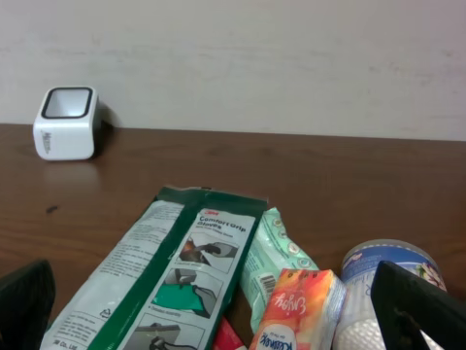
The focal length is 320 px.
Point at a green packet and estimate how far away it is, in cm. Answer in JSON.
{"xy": [274, 254], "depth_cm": 30.6}
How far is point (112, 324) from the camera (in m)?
0.241
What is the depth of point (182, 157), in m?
0.522
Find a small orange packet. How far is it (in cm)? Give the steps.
Location: (306, 301)
Edge pixels: (268, 303), (336, 323)
Size in pixels = √((336 − 268)² + (323 − 303)²) = 71 px
True size ≈ 5.1 cm
Depth = focal length × true size ÷ size in pixels = 320 × 5.1 ÷ 71 = 23.0 cm
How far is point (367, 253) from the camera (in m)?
0.252
